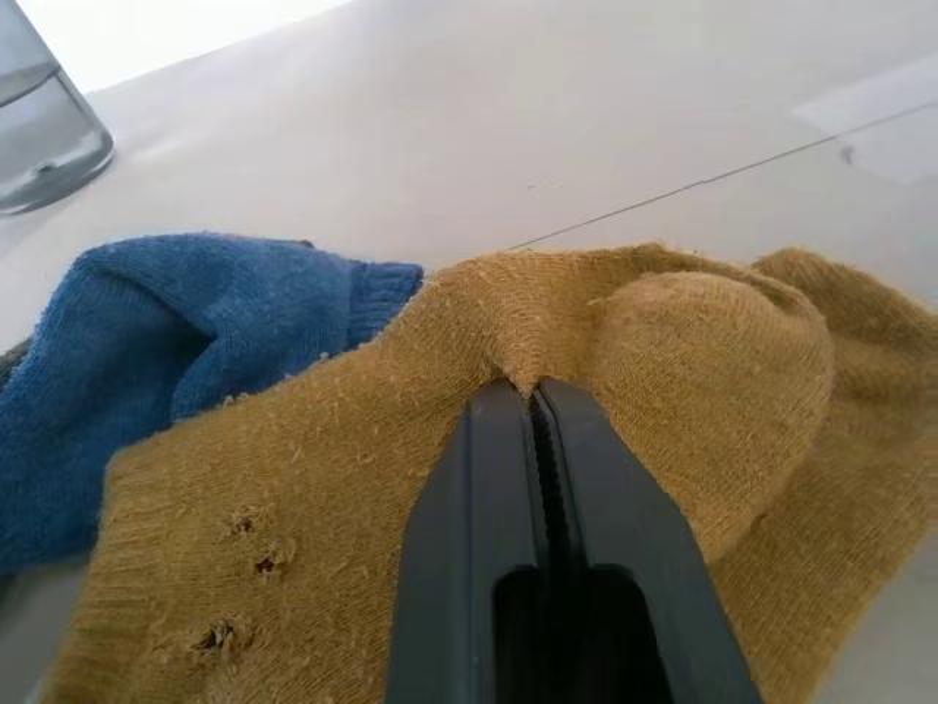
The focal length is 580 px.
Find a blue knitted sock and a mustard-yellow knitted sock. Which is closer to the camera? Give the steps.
Blue knitted sock: at (178, 354), depth ~ 12.3 cm
Mustard-yellow knitted sock: at (359, 458), depth ~ 10.2 cm
Depths: 10.2 < 12.3
Closer: mustard-yellow knitted sock
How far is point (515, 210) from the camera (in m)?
0.186
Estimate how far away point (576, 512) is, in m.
0.066
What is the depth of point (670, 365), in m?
0.103
